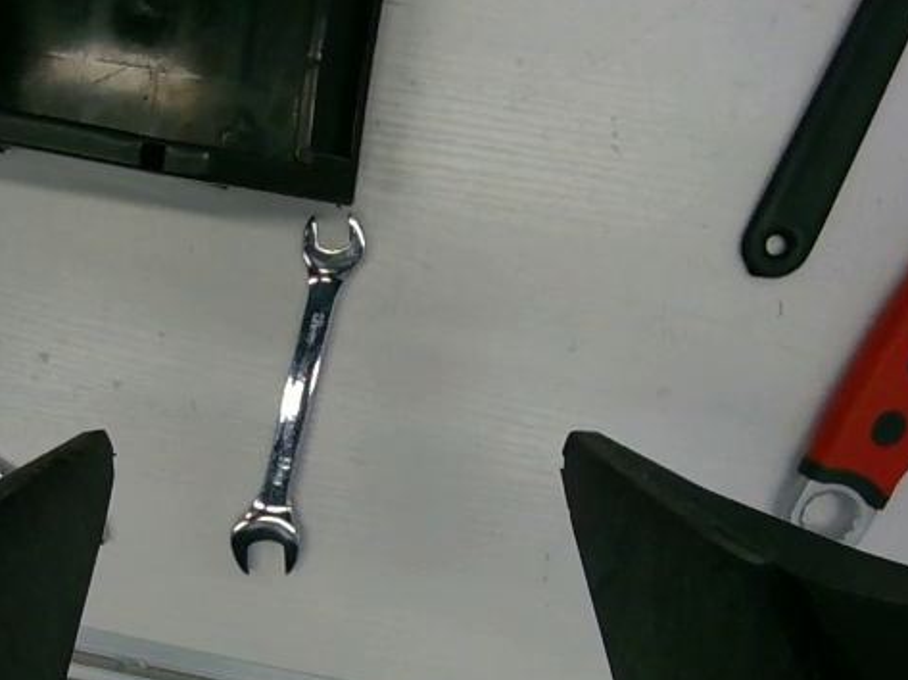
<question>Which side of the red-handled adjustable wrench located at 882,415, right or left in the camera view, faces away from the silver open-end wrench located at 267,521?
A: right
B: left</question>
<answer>A</answer>
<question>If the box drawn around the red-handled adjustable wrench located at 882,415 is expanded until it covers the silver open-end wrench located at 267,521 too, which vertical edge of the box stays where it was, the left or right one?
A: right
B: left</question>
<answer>A</answer>
